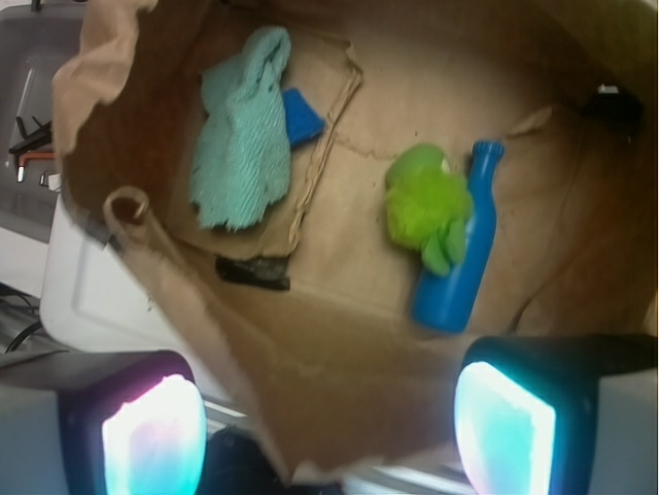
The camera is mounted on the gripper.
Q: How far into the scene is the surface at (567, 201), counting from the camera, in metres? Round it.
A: 0.20
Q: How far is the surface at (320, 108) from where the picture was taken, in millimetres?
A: 210
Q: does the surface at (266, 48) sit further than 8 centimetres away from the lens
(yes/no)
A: Yes.
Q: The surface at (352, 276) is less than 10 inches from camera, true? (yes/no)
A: Yes.
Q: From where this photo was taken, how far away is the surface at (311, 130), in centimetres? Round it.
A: 19
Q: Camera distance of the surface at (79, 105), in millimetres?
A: 105
